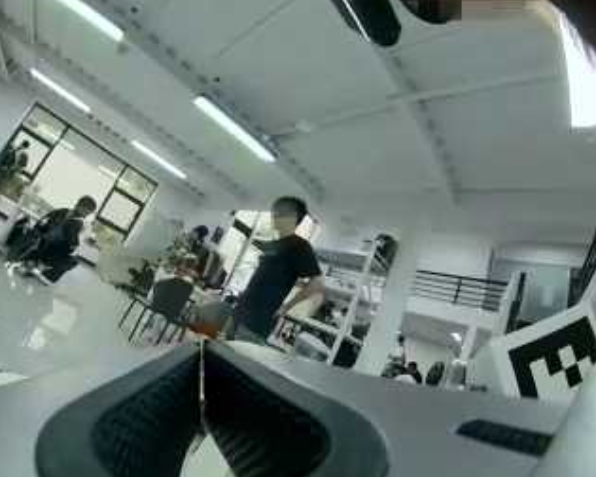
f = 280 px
farther one between the spot at (403, 114) and the spot at (330, 139): The spot at (330, 139)
distant one of the spot at (76, 307), the spot at (417, 44): The spot at (76, 307)
the spot at (76, 307) to the spot at (23, 14) straight line: 4.1 metres
camera depth of the spot at (156, 305): 2.5 metres
